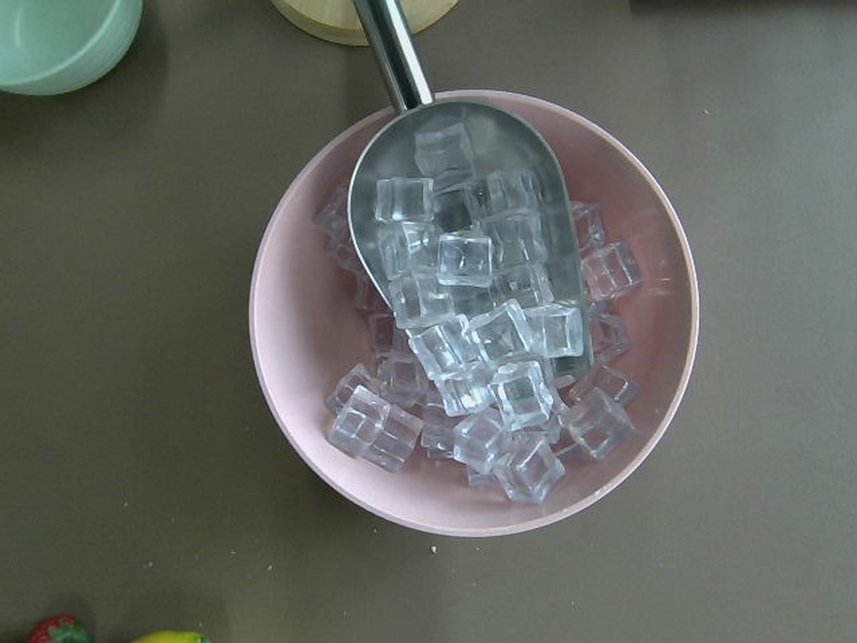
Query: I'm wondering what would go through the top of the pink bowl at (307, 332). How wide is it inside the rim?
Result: approximately 190 mm
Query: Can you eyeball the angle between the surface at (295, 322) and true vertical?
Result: approximately 16 deg
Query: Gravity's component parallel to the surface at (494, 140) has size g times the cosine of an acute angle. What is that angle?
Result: approximately 39 deg
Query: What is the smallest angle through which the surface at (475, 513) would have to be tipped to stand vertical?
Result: approximately 11 deg
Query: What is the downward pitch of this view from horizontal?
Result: approximately 84 deg
